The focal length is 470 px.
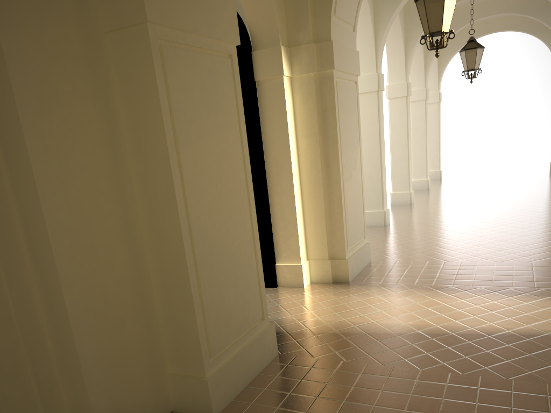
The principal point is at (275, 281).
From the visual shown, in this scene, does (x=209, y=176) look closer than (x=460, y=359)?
Yes

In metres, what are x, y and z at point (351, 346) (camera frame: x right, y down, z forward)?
(0.96, 0.81, 5.94)

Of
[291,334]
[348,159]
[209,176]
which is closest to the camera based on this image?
[209,176]

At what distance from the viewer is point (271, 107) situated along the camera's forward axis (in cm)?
779

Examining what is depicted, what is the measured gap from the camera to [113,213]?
4.08 meters

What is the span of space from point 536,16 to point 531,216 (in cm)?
899

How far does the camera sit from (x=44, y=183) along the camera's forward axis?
11.4ft

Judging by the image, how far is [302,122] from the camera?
7.95m

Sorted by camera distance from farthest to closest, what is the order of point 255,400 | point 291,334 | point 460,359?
point 291,334
point 460,359
point 255,400

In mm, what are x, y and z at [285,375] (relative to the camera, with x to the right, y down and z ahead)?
(120, 1073, 5377)

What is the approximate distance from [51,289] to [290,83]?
5666mm

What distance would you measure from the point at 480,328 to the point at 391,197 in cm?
1133

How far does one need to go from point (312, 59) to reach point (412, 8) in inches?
374

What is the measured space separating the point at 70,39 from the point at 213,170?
1599 millimetres

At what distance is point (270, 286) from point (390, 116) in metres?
9.99

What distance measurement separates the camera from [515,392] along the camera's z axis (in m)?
4.55

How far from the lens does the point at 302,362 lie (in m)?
5.66

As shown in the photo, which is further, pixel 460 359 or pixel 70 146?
pixel 460 359

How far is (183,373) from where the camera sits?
4.74m

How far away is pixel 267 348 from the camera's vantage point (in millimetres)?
5672

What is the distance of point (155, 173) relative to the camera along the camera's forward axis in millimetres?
4151

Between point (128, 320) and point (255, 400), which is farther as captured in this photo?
point (255, 400)

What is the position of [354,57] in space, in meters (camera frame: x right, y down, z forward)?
(1.41, -4.00, 8.41)
